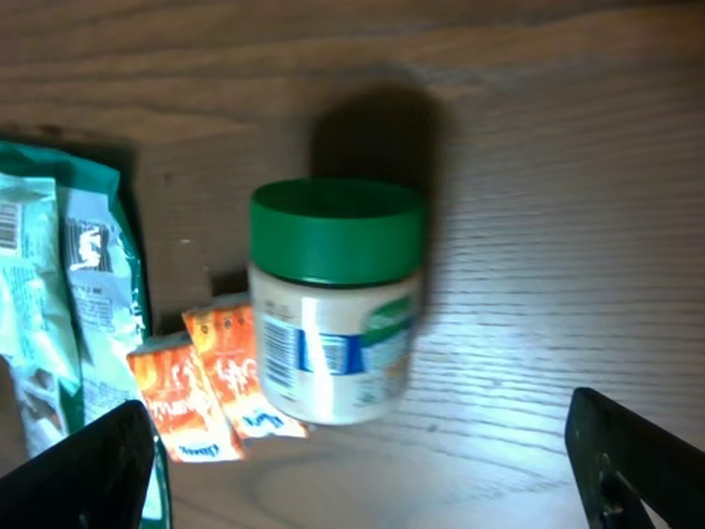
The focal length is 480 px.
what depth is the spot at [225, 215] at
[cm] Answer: 24.1
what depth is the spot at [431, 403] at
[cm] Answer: 23.7
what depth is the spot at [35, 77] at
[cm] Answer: 25.5
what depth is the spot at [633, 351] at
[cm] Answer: 19.4
